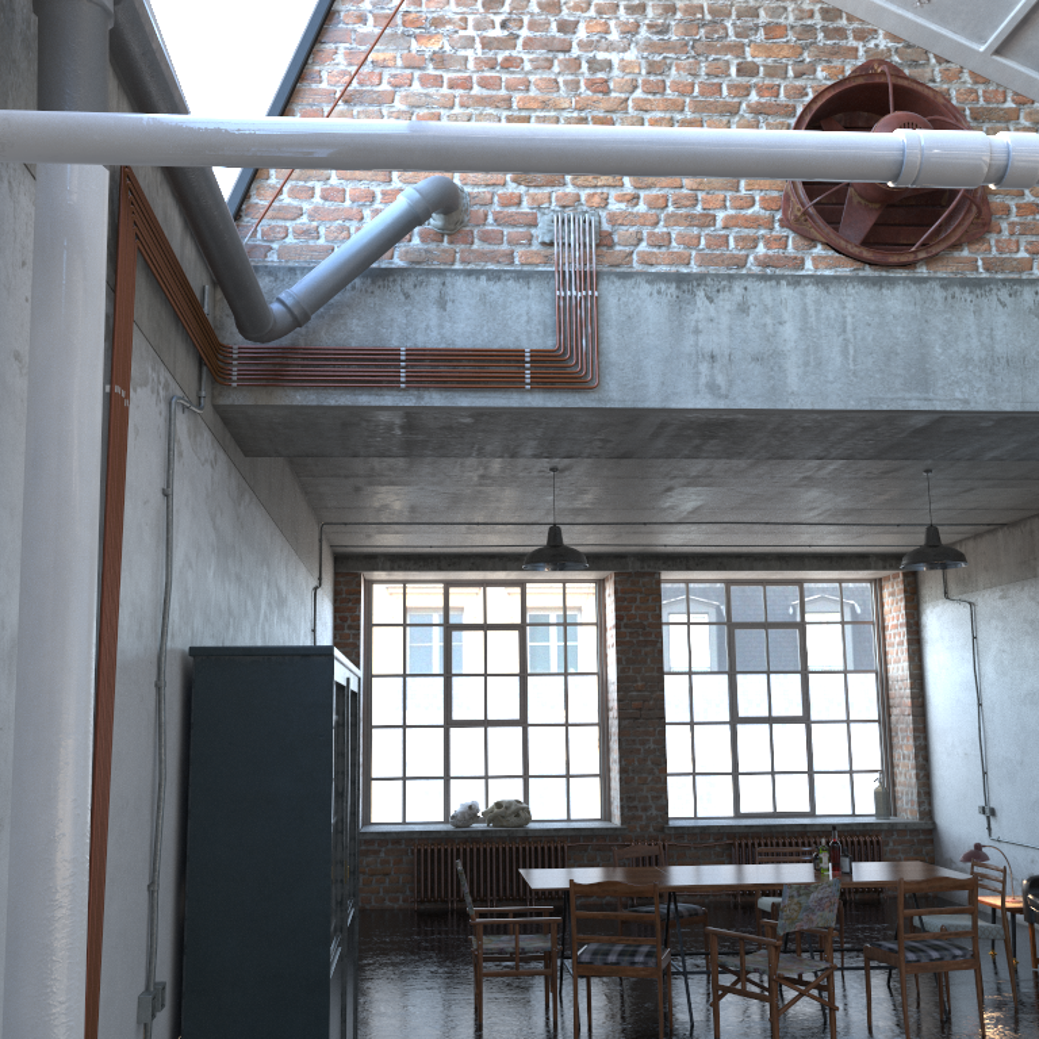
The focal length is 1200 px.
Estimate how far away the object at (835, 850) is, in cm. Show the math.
Edge pixels: (834, 825), (834, 876)
Real size ≈ 36.8 cm
Size in the image = 876 - 825 = 51 px
Depth = focal length * real size / size in the image = 1200 * 36.8 / 51 = 865.9 cm
